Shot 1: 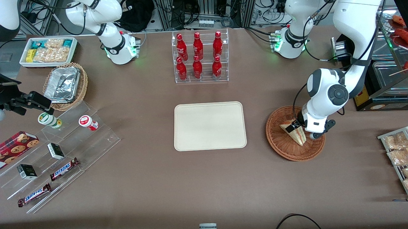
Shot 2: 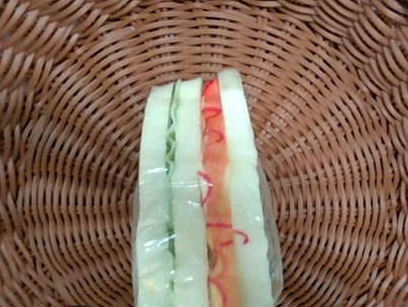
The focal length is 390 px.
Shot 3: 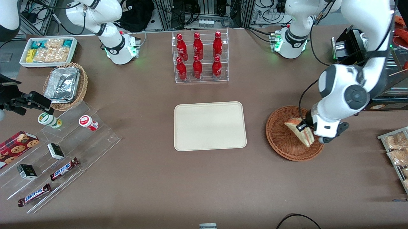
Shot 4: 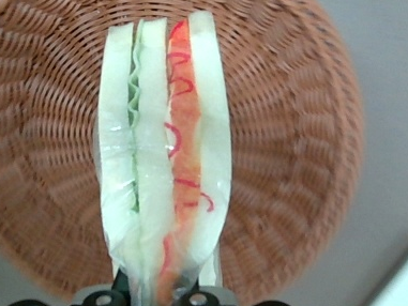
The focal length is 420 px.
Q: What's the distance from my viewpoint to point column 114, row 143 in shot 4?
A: About 13.8 centimetres.
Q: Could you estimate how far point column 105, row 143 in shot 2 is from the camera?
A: 22.7 centimetres.
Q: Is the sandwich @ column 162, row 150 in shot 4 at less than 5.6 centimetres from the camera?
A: No
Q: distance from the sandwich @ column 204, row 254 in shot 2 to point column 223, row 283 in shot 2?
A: Straight line: 1.2 centimetres.
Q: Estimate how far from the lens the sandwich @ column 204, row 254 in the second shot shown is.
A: 13.4 centimetres from the camera.
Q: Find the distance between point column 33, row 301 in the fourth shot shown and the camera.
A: 11.5 centimetres or so.
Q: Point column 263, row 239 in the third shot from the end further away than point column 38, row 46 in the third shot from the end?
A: No
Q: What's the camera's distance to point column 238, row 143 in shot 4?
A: Somewhere near 33.1 centimetres.
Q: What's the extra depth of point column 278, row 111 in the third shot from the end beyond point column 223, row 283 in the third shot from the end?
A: Just about 8.6 centimetres.
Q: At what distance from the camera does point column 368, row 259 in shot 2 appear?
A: Looks like 21.9 centimetres.
